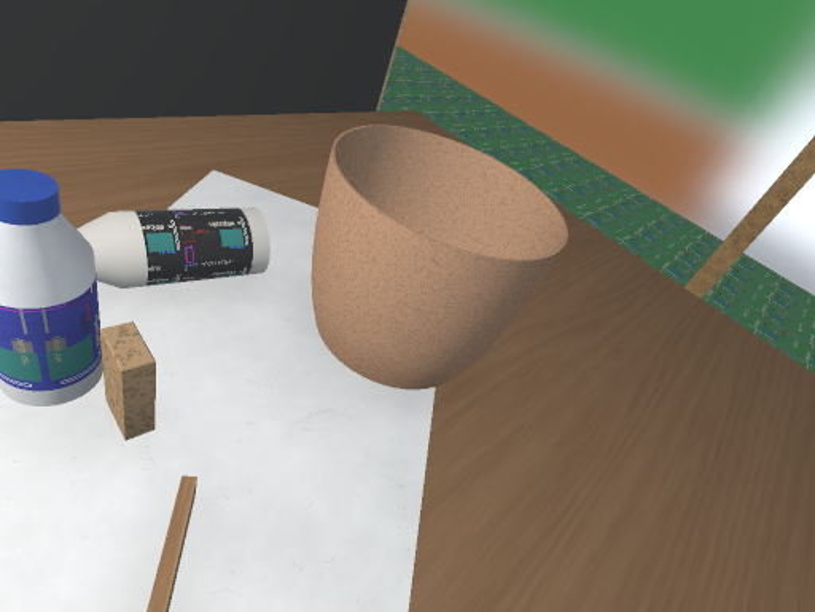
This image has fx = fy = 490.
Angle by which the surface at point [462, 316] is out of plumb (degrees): 3
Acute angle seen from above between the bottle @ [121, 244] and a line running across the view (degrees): 34
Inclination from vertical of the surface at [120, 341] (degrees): 89
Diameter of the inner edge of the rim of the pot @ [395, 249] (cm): 18
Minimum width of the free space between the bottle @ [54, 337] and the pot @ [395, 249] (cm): 14
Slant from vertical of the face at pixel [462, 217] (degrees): 4
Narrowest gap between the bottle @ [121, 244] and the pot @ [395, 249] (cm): 4
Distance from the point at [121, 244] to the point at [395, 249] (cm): 20
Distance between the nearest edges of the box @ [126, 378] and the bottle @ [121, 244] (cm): 9
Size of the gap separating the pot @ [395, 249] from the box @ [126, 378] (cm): 13
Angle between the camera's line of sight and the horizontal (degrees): 37
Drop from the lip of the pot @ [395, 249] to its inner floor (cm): 15
